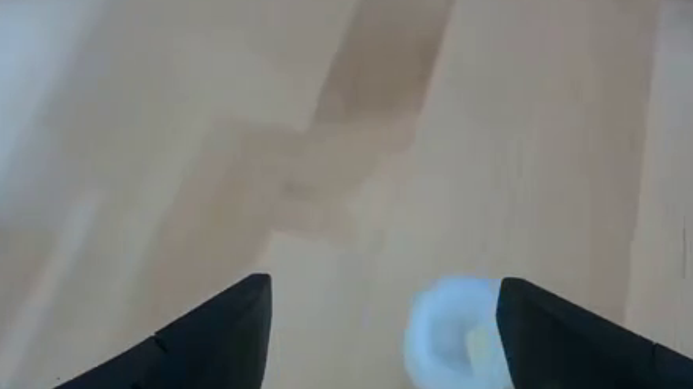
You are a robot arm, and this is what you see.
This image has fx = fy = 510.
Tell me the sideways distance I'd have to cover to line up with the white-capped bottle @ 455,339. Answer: right 3.2 centimeters
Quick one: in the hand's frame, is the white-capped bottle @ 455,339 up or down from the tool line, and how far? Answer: down 5.2 centimeters
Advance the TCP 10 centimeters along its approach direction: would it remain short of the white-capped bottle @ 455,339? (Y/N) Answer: N
